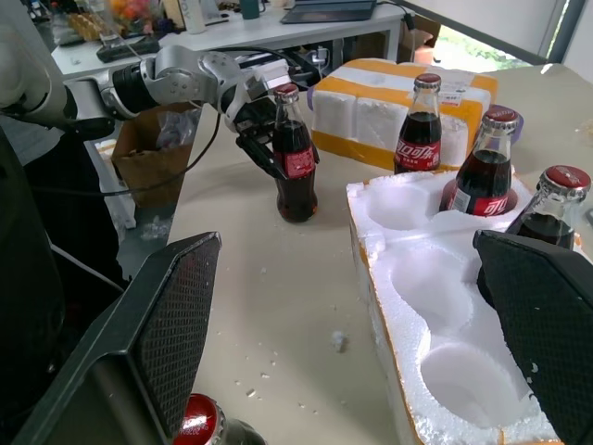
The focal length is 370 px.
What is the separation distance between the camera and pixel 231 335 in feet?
1.272

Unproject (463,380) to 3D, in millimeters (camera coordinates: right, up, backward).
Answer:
(126, -118, -267)

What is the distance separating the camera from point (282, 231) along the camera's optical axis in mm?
497

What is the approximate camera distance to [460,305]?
0.308 meters

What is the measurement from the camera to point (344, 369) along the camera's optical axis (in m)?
0.348

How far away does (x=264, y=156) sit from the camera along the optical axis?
1.447 feet

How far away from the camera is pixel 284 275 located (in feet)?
1.443

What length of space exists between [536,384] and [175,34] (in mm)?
1676

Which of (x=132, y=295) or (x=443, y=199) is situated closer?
(x=132, y=295)

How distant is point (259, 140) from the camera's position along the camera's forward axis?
45.6 centimetres

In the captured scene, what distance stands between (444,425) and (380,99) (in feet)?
1.419

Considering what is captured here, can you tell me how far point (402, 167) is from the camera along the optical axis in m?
0.455

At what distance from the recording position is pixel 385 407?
31.8 cm

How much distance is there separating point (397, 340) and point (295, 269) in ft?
0.649

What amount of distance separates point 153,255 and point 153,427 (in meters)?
0.033

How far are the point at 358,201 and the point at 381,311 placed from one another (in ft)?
0.438

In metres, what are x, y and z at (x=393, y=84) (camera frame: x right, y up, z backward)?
(0.155, 0.211, -0.562)

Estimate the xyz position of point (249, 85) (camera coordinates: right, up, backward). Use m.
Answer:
(-0.052, 0.164, -0.440)

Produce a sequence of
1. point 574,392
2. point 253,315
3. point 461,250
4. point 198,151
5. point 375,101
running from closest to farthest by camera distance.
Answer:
1. point 574,392
2. point 461,250
3. point 253,315
4. point 375,101
5. point 198,151

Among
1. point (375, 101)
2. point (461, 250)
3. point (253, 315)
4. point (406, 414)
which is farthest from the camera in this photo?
point (375, 101)

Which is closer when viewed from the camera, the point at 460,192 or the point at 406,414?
the point at 406,414

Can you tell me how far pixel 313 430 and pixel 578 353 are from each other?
0.960 feet

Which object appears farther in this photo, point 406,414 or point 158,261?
point 406,414
